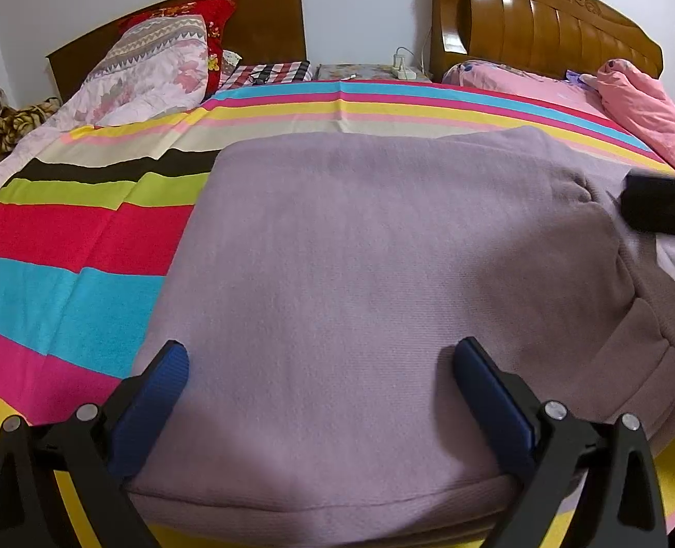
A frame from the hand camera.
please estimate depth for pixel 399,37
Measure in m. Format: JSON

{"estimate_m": 1.198}

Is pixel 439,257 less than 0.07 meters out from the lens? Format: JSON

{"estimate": false}

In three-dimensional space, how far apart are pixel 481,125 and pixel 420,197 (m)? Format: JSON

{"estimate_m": 0.224}

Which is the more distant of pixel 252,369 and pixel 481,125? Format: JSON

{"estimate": "pixel 481,125"}

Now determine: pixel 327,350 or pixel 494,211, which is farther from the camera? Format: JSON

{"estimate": "pixel 494,211"}

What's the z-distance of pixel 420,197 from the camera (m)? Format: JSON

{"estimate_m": 0.169}

